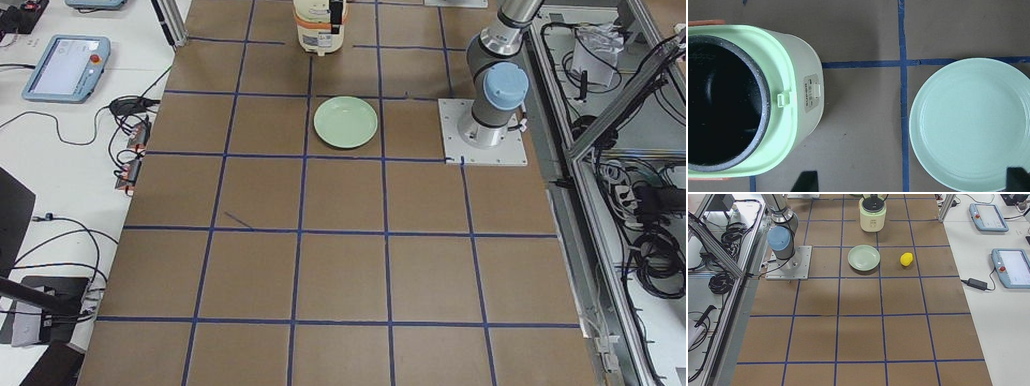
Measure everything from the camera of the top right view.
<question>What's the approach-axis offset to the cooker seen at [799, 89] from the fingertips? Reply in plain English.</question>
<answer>To be level with the cooker seen at [799, 89], the gripper must still advance 7.1 inches.</answer>
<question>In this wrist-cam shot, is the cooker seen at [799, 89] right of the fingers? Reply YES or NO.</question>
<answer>NO</answer>
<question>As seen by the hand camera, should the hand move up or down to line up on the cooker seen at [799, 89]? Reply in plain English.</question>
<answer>From the wrist cam's viewpoint, getting the tool on the cooker seen at [799, 89] means going up.</answer>
